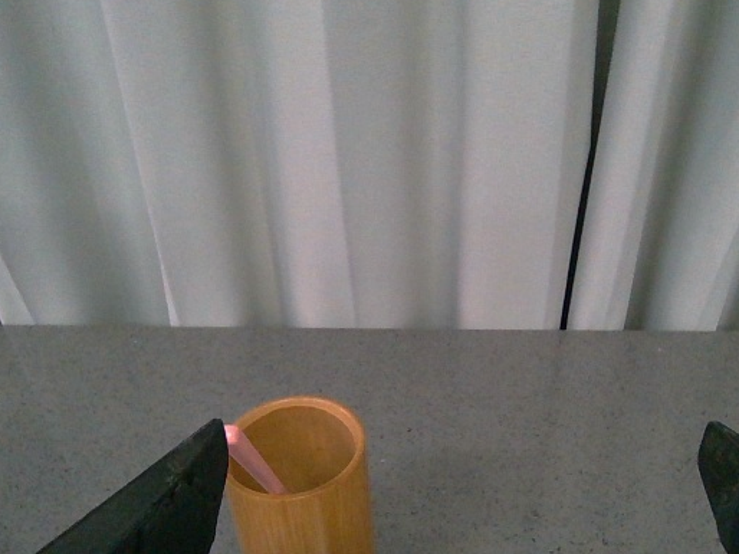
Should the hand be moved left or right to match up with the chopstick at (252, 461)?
Left

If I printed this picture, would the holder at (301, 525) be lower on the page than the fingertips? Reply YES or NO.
YES

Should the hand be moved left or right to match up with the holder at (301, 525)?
Left

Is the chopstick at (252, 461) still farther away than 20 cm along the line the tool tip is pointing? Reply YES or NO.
NO

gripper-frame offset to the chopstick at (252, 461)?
Left: 0.072 m; down: 0.104 m; forward: 0.097 m

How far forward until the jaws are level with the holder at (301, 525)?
About 0.115 m

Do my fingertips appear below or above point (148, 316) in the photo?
Below

